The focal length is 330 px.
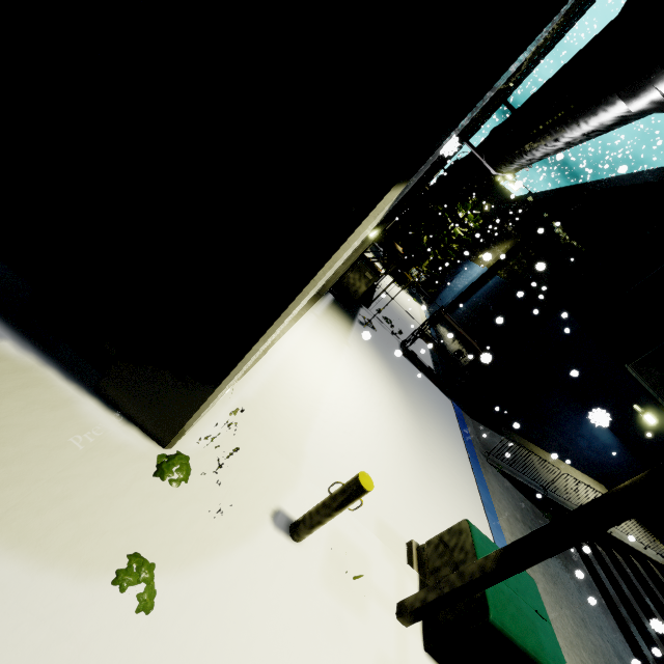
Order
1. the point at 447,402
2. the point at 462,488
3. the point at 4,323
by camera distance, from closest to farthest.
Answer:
the point at 4,323 < the point at 462,488 < the point at 447,402

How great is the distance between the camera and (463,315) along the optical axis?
19.9 m

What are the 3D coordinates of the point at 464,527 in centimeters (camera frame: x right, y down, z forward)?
(185, 274, 465)

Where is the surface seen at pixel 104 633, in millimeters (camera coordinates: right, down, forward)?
(-1527, 2021, 2227)

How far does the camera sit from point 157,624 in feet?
8.02

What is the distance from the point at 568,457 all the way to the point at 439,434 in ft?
27.2

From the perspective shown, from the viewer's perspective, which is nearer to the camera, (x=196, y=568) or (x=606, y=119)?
(x=196, y=568)

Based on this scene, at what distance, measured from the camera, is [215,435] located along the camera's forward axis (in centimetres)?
396

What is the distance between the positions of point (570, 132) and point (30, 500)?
676cm

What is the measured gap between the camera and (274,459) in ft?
14.3

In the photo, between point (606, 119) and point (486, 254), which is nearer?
point (606, 119)

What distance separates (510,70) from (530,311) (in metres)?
13.9

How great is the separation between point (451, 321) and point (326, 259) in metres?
11.3

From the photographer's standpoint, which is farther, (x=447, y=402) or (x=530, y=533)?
(x=447, y=402)

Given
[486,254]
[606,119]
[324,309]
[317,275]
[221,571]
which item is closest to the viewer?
[317,275]

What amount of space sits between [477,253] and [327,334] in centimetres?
2316

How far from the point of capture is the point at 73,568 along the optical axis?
7.69 ft

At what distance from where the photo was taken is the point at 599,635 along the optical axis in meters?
7.49

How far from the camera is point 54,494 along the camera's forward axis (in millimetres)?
2562

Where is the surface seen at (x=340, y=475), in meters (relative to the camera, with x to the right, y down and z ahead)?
(0.14, 2.28, 5.27)

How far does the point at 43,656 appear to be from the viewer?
6.55 ft

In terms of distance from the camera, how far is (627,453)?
13.3 metres

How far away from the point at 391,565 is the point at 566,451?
13016mm
